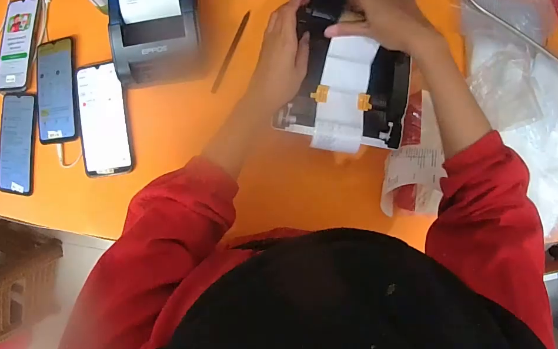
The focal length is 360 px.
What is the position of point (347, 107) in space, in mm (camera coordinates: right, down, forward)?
(87, -85, 454)

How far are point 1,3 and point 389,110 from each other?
67.7 centimetres

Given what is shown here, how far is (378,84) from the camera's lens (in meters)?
0.459

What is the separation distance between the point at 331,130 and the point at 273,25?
148 mm

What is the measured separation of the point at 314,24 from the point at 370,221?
0.951 ft

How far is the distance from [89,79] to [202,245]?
32.3 cm

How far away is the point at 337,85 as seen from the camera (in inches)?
17.77

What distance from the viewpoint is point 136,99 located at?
1.623 feet

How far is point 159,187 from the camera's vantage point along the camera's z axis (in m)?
0.365

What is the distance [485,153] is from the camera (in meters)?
0.322

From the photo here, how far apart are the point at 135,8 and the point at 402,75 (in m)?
0.367

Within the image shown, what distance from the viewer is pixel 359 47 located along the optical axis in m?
0.432

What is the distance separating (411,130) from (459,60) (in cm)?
18.5

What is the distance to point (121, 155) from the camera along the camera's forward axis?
0.497 metres

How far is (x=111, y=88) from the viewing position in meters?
0.488

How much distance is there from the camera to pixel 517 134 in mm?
525

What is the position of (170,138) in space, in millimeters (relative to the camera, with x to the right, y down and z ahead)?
(-158, -50, 514)

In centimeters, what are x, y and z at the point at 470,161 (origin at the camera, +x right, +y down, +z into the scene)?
(19.4, -0.8, 33.1)
